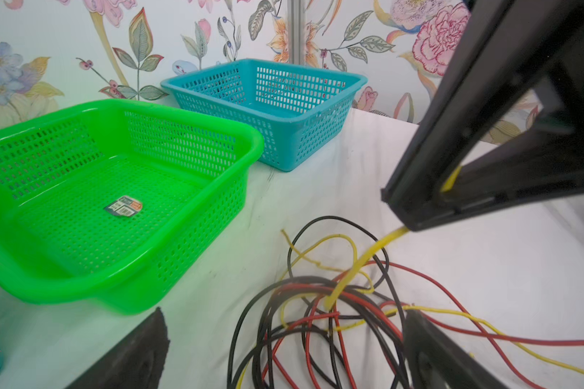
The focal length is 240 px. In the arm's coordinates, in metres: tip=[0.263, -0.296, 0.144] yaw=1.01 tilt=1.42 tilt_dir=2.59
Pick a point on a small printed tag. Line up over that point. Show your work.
Small printed tag: at (127, 206)
Spot straight below the gripper: below the image
Offset right in the image ≈ -0.231 m
Offset up in the image ≈ 0.221 m
Image right, in the arm's axes = (cos(yaw), sin(yaw)) = (cos(1.01), sin(1.01)) = (0.532, 0.847)
Image up, in the arm's axes = (-sin(yaw), cos(yaw)) = (-0.847, 0.532)
Move = offset right × image right + offset up × image up = -0.231 × (0.532, 0.847) + 0.221 × (-0.847, 0.532) = (-0.310, -0.078) m
Goal = tip + move = (0.263, -0.296) + (-0.310, -0.078) = (-0.047, -0.374) m
Distance to move = √((-0.310)² + (-0.078)²) = 0.320 m
Lined up already (within 0.02 m)? 0.320 ≥ 0.02, so no
